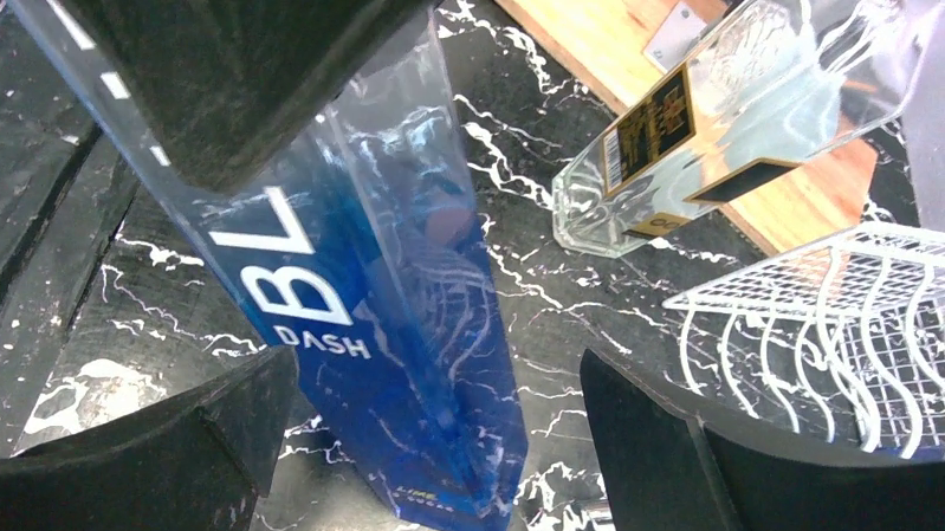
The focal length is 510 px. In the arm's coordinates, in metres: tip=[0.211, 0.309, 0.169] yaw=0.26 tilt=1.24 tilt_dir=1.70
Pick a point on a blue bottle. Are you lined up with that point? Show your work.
Blue bottle: at (337, 241)
Going straight down, the gripper lands at: (437, 354)
Offset right in the image: about -0.038 m
Offset up in the image: about 0.013 m
Image right, in the arm's axes = (cos(yaw), sin(yaw)) = (cos(0.26), sin(0.26)) = (0.966, 0.257)
Image up, in the arm's axes = (-sin(yaw), cos(yaw)) = (-0.257, 0.966)
Move = offset right * image right + offset up * image up = -0.038 * (0.966, 0.257) + 0.013 * (-0.257, 0.966) = (-0.040, 0.003) m
Goal = tip + move = (0.211, 0.309) + (-0.040, 0.003) = (0.171, 0.312) m
Length of the move = sqrt((-0.040)^2 + 0.003^2) = 0.040 m
Lined up (within 0.02 m)? 0.040 >= 0.02, so no
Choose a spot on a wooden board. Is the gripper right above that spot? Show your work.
Wooden board: at (595, 34)
Going straight down, the gripper lands at: (437, 354)
Offset right in the image: about 0.194 m
Offset up in the image: about 0.315 m
Image right, in the arm's axes = (cos(yaw), sin(yaw)) = (cos(0.26), sin(0.26)) = (0.966, 0.257)
Image up, in the arm's axes = (-sin(yaw), cos(yaw)) = (-0.257, 0.966)
Move = offset right * image right + offset up * image up = 0.194 * (0.966, 0.257) + 0.315 * (-0.257, 0.966) = (0.106, 0.354) m
Goal = tip + move = (0.211, 0.309) + (0.106, 0.354) = (0.317, 0.663) m
Length of the move = sqrt(0.106^2 + 0.354^2) = 0.370 m
Lined up (within 0.02 m)? 0.370 >= 0.02, so no
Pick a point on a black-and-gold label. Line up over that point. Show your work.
Black-and-gold label: at (654, 127)
Going straight down, the gripper lands at: (437, 354)
Offset right in the image: about 0.142 m
Offset up in the image: about 0.143 m
Image right, in the arm's axes = (cos(yaw), sin(yaw)) = (cos(0.26), sin(0.26)) = (0.966, 0.257)
Image up, in the arm's axes = (-sin(yaw), cos(yaw)) = (-0.257, 0.966)
Move = offset right * image right + offset up * image up = 0.142 * (0.966, 0.257) + 0.143 * (-0.257, 0.966) = (0.100, 0.175) m
Goal = tip + move = (0.211, 0.309) + (0.100, 0.175) = (0.311, 0.484) m
Length of the move = sqrt(0.100^2 + 0.175^2) = 0.202 m
Lined up before the move (within 0.02 m)? 0.202 >= 0.02, so no
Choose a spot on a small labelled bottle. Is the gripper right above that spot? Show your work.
Small labelled bottle: at (800, 71)
Going straight down, the gripper lands at: (437, 354)
Offset right in the image: about 0.149 m
Offset up in the image: about 0.124 m
Image right, in the arm's axes = (cos(yaw), sin(yaw)) = (cos(0.26), sin(0.26)) = (0.966, 0.257)
Image up, in the arm's axes = (-sin(yaw), cos(yaw)) = (-0.257, 0.966)
Move = offset right * image right + offset up * image up = 0.149 * (0.966, 0.257) + 0.124 * (-0.257, 0.966) = (0.112, 0.158) m
Goal = tip + move = (0.211, 0.309) + (0.112, 0.158) = (0.323, 0.467) m
Length of the move = sqrt(0.112^2 + 0.158^2) = 0.194 m
Lined up (within 0.02 m)? 0.194 >= 0.02, so no
